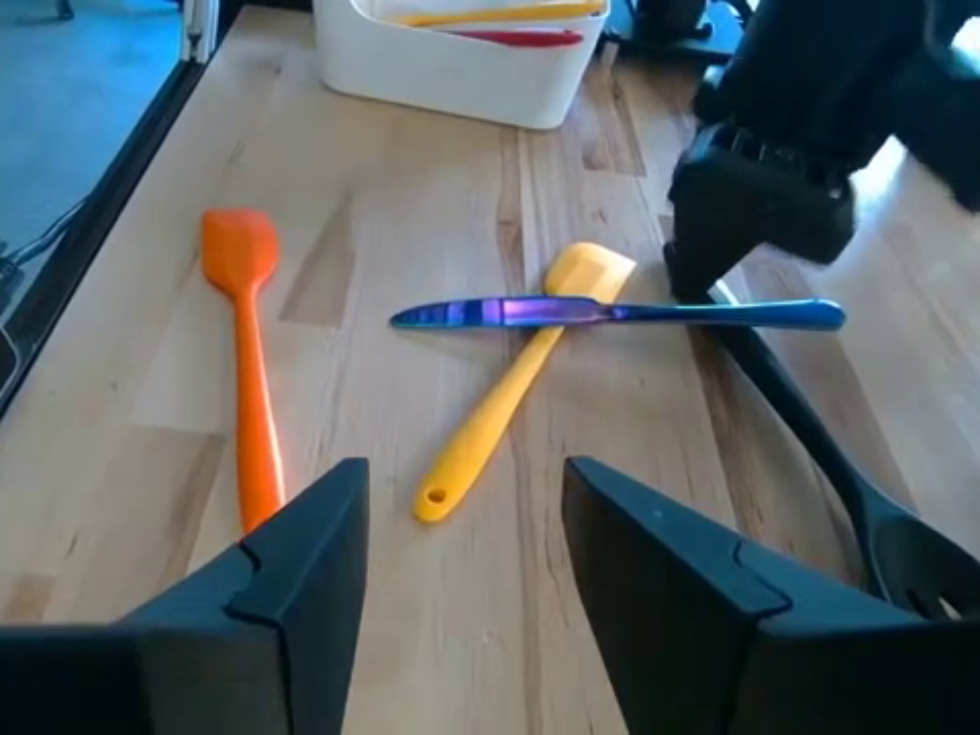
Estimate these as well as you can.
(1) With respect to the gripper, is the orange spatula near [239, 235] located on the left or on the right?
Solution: Left for the orange spatula near [239, 235].
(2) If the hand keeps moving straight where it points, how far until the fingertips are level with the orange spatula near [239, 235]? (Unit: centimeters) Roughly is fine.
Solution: It's 26 cm.
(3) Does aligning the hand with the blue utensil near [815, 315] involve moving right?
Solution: Yes.
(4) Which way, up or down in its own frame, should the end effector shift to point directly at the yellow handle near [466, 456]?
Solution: The gripper should go down.
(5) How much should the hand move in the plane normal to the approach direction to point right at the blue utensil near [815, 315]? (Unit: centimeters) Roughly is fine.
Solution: Move 19 cm right and 4 cm down.
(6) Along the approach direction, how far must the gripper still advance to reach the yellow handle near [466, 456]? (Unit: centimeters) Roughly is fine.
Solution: 15 cm forward.
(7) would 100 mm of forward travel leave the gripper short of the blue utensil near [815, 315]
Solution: Yes.
